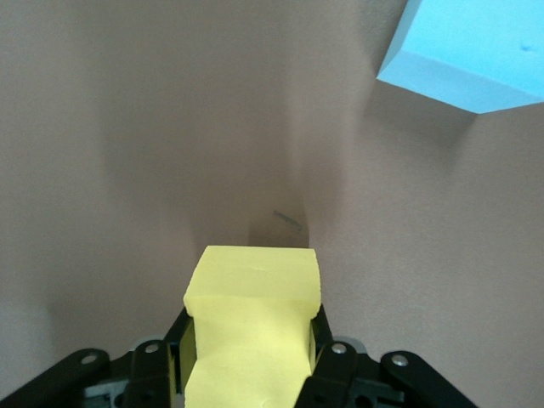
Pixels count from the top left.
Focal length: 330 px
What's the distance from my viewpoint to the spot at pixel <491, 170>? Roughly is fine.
18 cm
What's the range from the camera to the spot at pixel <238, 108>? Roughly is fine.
19 cm
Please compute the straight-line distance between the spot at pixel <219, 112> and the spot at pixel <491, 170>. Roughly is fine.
16 cm
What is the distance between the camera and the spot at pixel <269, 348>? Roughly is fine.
14 cm
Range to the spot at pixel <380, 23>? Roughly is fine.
18 cm
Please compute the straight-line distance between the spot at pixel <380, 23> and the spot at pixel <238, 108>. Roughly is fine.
9 cm
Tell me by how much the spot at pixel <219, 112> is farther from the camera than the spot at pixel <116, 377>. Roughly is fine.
9 cm
